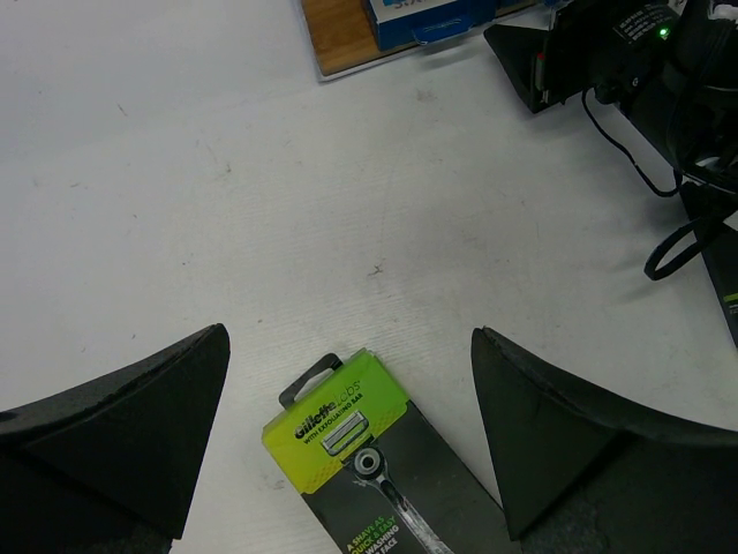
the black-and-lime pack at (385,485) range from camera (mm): 296
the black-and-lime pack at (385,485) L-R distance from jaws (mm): 18 right
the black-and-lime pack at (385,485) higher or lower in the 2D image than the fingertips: lower
